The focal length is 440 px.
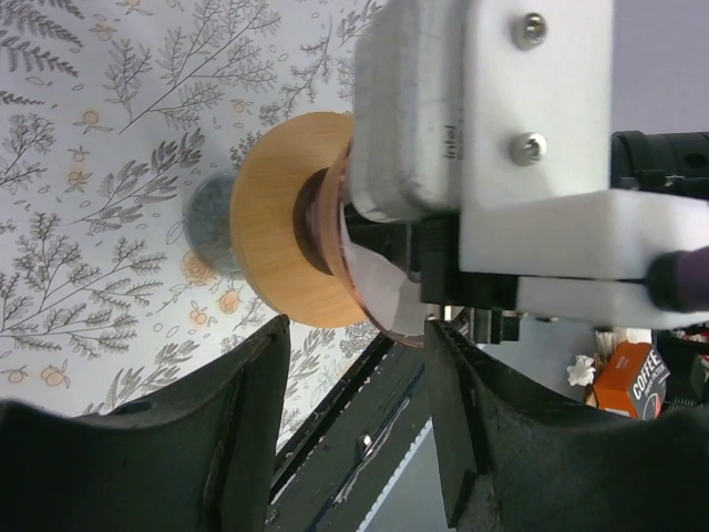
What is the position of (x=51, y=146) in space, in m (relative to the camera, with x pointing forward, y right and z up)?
(0.272, -0.196, 0.076)

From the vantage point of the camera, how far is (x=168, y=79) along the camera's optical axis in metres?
0.314

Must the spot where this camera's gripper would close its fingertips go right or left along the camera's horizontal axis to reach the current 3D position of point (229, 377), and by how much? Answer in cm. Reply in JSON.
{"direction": "left", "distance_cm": 2.5}

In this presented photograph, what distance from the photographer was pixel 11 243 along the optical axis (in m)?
0.263

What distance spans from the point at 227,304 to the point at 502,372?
296 millimetres

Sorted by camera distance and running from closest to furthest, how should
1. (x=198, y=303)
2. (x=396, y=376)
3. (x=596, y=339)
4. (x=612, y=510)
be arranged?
(x=612, y=510), (x=198, y=303), (x=396, y=376), (x=596, y=339)

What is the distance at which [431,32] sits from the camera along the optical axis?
0.227 ft

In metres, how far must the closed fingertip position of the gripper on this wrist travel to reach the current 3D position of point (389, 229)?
0.042

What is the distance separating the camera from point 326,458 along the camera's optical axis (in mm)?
427

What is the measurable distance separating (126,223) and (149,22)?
0.142m

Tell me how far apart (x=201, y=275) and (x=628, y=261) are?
0.326m

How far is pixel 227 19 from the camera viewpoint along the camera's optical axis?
33.8 centimetres

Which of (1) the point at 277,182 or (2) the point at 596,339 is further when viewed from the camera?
(2) the point at 596,339

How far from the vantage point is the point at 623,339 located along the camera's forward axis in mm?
826

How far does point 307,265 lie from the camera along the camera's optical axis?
23.1cm

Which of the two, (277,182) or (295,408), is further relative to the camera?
(295,408)

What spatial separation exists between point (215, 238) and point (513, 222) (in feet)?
1.020

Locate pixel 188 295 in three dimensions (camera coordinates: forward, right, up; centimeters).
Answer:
(33.3, -13.3, -2.2)

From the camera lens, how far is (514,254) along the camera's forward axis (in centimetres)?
6.6

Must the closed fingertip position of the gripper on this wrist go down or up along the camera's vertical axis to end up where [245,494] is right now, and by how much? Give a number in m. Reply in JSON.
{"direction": "down", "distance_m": 0.028}

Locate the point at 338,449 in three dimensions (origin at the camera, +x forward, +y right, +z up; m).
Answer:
(0.435, -0.023, -0.183)

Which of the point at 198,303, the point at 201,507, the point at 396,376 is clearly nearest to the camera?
the point at 201,507

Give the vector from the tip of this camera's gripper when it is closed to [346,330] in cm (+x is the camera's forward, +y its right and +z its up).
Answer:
(28.6, -1.3, -4.4)

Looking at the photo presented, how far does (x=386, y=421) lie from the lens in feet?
1.551

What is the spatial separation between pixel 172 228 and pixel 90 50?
126 millimetres

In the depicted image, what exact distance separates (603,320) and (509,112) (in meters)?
0.036

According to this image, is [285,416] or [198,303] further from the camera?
[285,416]
